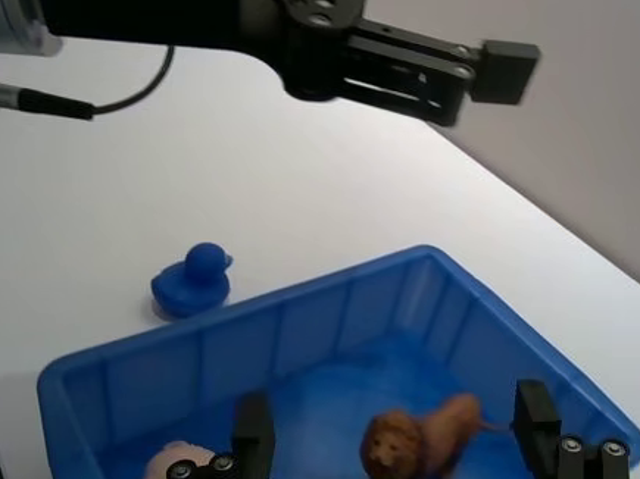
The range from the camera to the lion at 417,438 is 26.1 centimeters.
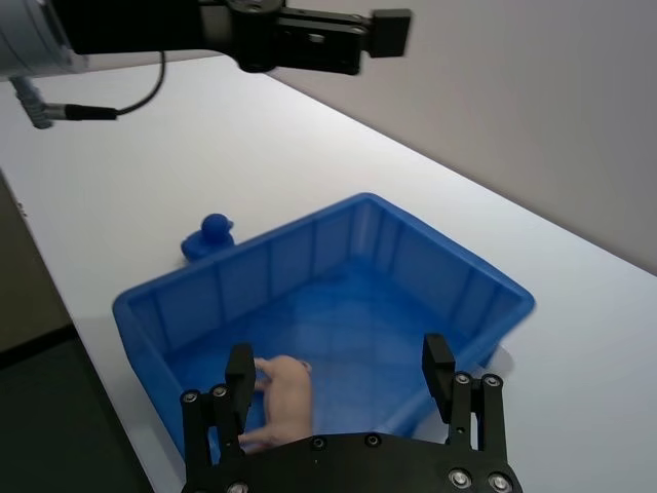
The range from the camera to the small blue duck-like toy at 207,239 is 38.4 centimeters.
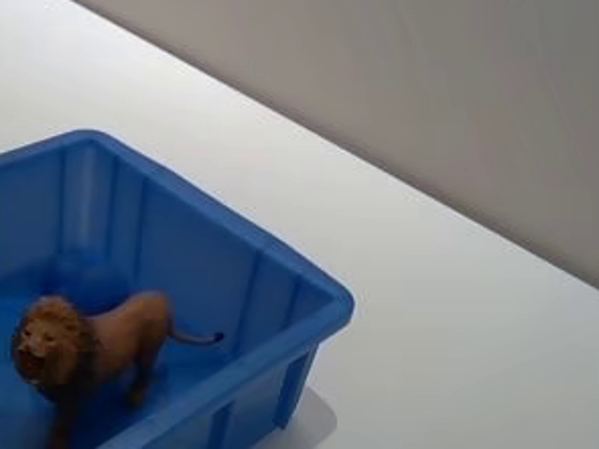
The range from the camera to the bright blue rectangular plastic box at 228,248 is 37.5 centimeters.
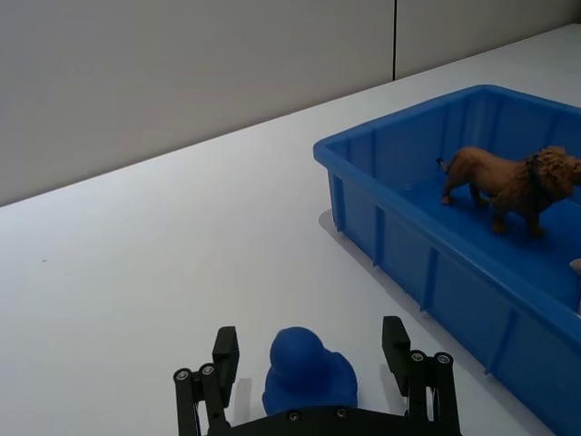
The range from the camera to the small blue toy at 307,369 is 15.2 centimeters.
